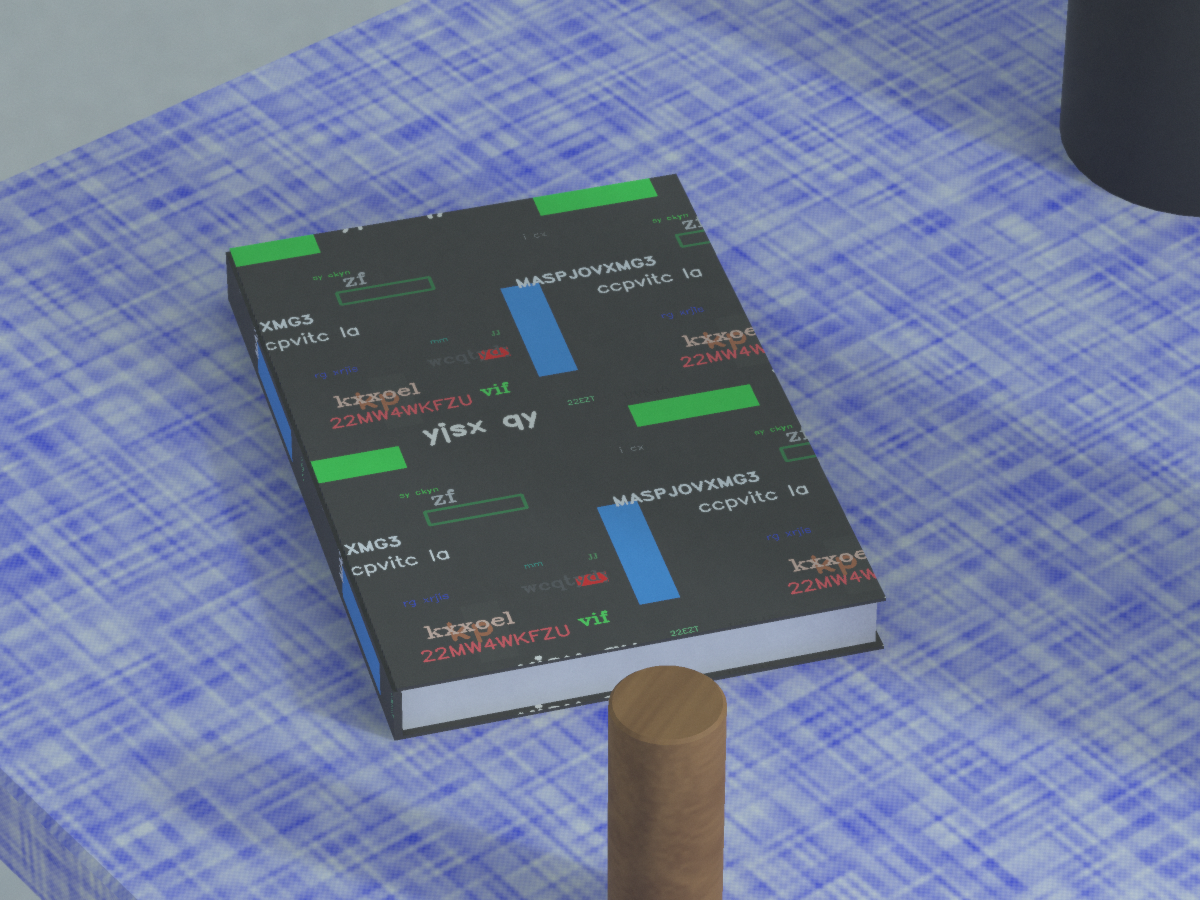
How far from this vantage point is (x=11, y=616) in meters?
1.28

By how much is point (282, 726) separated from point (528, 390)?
0.12m

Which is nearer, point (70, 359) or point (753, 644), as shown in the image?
point (753, 644)

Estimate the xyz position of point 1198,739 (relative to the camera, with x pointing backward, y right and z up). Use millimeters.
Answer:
(-1250, 138, -67)

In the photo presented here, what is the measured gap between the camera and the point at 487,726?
1.25 m

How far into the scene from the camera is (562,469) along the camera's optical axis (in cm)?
130.0

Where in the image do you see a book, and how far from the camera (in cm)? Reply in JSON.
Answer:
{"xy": [546, 454], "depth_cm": 130.4}

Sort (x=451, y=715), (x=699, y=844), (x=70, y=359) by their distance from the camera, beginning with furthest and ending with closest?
1. (x=70, y=359)
2. (x=451, y=715)
3. (x=699, y=844)

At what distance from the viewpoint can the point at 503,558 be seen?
127.4 centimetres

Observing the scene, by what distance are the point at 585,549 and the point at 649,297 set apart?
3.87 inches

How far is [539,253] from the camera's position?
136.6 centimetres

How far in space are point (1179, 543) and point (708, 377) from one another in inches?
4.80

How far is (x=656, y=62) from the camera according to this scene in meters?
1.46

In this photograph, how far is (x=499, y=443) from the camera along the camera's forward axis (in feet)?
4.29

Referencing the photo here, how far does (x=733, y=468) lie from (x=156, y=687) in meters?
0.15

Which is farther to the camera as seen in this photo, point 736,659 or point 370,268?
point 370,268

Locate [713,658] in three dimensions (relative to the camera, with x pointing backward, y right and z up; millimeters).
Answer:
(-1263, 26, -49)

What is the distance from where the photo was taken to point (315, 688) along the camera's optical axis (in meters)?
1.26
